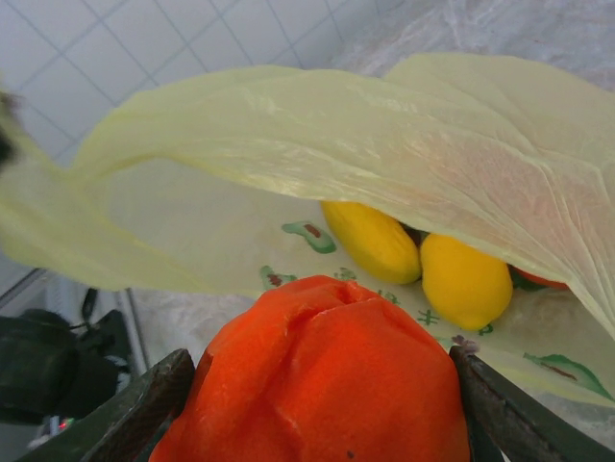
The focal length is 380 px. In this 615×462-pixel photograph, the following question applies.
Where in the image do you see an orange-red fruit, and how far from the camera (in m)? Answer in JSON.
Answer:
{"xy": [322, 376], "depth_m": 0.073}

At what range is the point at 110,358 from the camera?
0.425m

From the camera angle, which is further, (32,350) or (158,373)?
(32,350)

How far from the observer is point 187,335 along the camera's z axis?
0.409 m

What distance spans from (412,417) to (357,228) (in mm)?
257

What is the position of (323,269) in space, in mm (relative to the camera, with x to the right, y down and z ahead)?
(12, 38, 373)

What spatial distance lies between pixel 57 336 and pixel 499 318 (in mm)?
371

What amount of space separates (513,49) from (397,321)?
1.539 ft

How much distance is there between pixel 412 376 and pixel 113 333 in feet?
1.524

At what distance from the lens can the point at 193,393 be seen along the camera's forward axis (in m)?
0.087

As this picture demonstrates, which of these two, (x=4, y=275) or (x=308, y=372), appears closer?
(x=308, y=372)

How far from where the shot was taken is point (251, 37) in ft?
1.885

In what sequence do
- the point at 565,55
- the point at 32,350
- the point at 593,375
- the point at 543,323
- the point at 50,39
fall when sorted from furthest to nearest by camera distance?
the point at 50,39 → the point at 565,55 → the point at 32,350 → the point at 543,323 → the point at 593,375

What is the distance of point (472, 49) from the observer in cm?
46.2

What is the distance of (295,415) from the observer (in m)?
0.068

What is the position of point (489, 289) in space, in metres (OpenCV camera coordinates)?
(0.121, 0.039, 0.253)

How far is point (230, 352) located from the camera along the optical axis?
3.07 inches

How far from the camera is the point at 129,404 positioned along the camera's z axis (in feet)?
0.216
